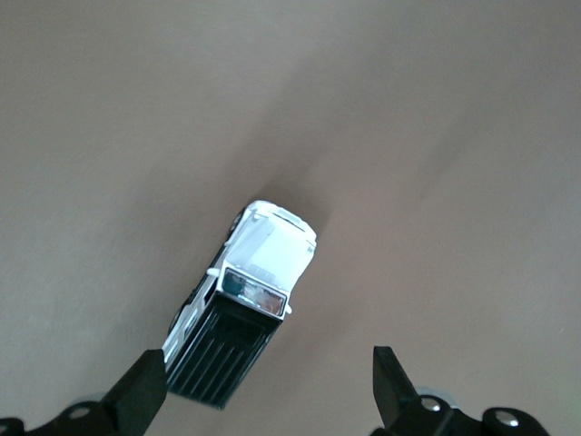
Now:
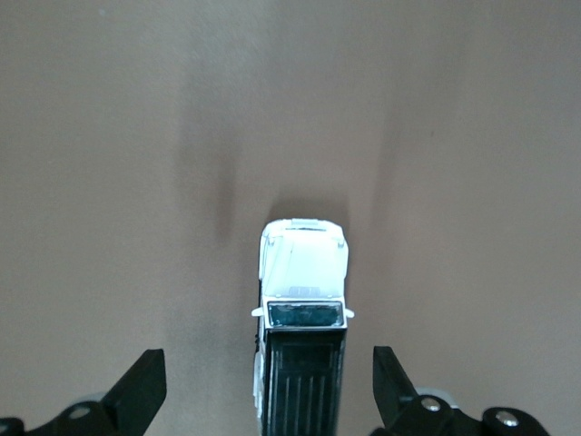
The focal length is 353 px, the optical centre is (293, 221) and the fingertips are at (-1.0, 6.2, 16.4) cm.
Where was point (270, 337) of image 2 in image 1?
[216, 299]
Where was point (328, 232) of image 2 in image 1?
[305, 234]
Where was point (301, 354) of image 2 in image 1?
[235, 325]
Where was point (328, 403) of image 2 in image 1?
[234, 375]
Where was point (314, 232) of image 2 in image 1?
[294, 227]
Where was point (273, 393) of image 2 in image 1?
[193, 347]
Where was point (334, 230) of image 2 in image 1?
[311, 234]
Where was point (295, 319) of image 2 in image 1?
[243, 293]
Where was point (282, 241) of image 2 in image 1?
[265, 221]
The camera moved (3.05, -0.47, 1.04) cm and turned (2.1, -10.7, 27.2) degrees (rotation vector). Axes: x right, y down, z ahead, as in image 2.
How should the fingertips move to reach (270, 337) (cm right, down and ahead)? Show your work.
Match in image 1: (216, 299)
Lens distortion: small
With the camera's turn undone = (216, 299) rotated by (-2.1, 10.7, -27.2) degrees = (327, 322)
Shift in x = 327 − 270 = 57 px
Pixels from centre = 327 − 293 = 34 px
Depth = (focal length × move right − pixels from centre × move ahead) / shift = (353 × 3.05 − 34 × 1.04) / 57 = (1076.65 − 35.36) / 57 = 1041.29 / 57 = 18.3 cm
Right of the camera = (x − centre x) × depth / focal length = (270 − 293) × 18.3 / 353 = -1.2 cm
Down from the camera = (y − centre y) × depth / focal length = (337 − 221) × 18.3 / 353 = 6.0 cm
From the fingertips = (right, down, depth) − fingertips = (-1.2, 6.0, 18.3) − (-1.0, 6.2, 16.4) = (-0.2, -0.2, 1.9) cm
Is that point where the fingertips would close? no
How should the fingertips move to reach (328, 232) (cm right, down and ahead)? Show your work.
Match in image 1: (305, 234)
Lens distortion: small
With the camera's turn undone = (305, 234) rotated by (-2.1, 10.7, -27.2) degrees = (378, 224)
Shift in x = 378 − 328 = 50 px
Pixels from centre = 378 − 293 = 85 px
Depth = (focal length × move right − pixels from centre × move ahead) / shift = (353 × 3.05 − 85 × 1.04) / 50 = (1076.65 − 88.4) / 50 = 988.25 / 50 = 19.8 cm
Right of the camera = (x − centre x) × depth / focal length = (328 − 293) × 19.8 / 353 = 2.0 cm
Down from the camera = (y − centre y) × depth / focal length = (232 − 221) × 19.8 / 353 = 0.6 cm
From the fingertips = (right, down, depth) − fingertips = (2.0, 0.6, 19.8) − (-1.0, 6.2, 16.4) = (3.0, -5.6, 3.4) cm
Is that point where the fingertips would close? no
